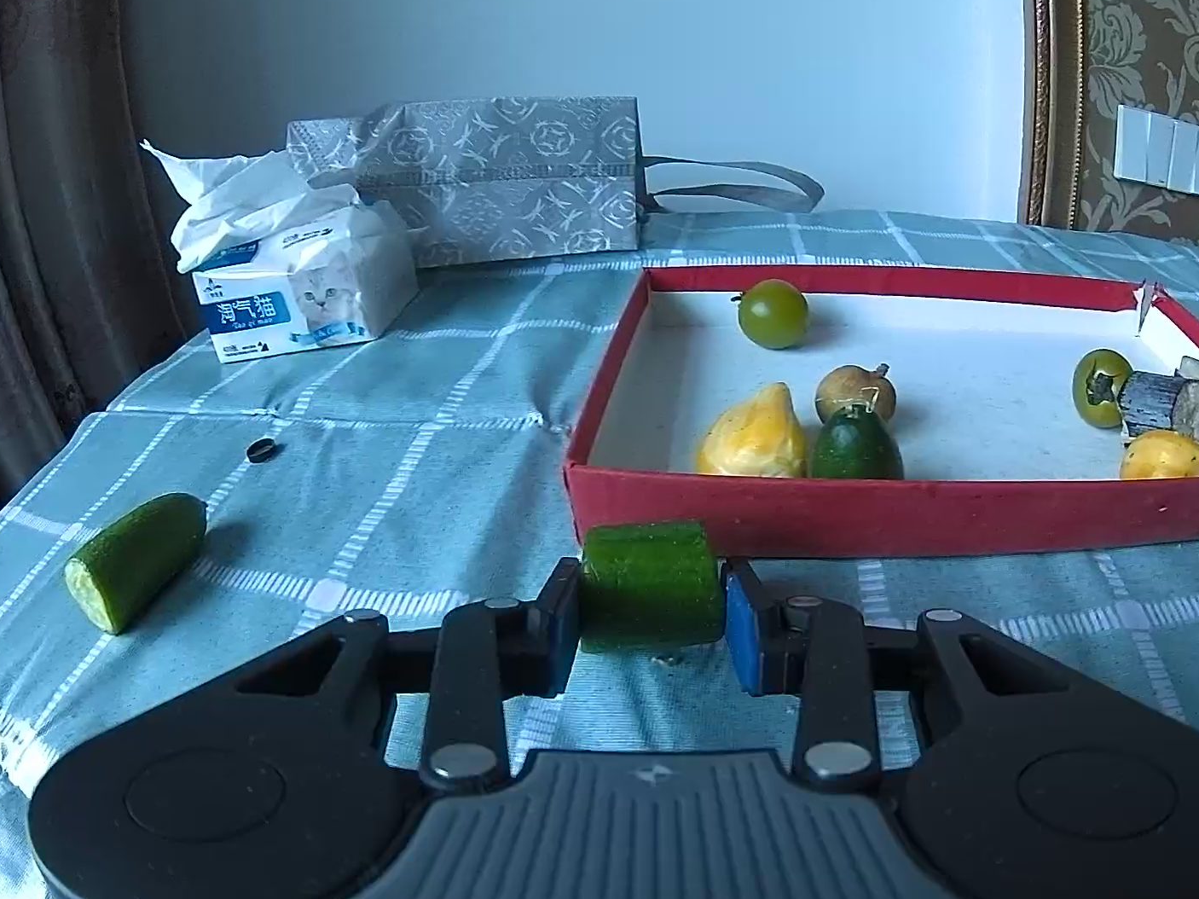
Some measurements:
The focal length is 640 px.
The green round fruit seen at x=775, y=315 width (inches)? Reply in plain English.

Measured across, the green round fruit seen at x=775, y=315 comes to 1.3 inches.

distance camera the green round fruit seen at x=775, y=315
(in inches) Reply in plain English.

Measured from the camera, the green round fruit seen at x=775, y=315 is 12.0 inches away.

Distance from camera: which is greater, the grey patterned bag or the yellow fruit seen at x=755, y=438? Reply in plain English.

Of the grey patterned bag and the yellow fruit seen at x=755, y=438, the one farther from the camera is the grey patterned bag.

